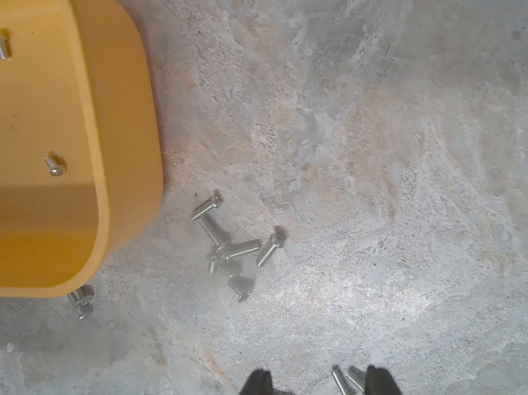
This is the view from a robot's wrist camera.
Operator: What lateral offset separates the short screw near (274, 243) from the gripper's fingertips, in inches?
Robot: 1.1 in left
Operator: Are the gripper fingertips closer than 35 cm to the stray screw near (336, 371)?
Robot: yep
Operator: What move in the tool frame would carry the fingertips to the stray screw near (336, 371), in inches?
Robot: 0.4 in right, 4.8 in down, 3.8 in forward
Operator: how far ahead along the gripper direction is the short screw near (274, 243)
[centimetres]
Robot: 12.0 cm
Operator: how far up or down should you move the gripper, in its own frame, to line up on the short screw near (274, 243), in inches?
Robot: 1.9 in down
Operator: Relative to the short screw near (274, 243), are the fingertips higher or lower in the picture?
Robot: lower
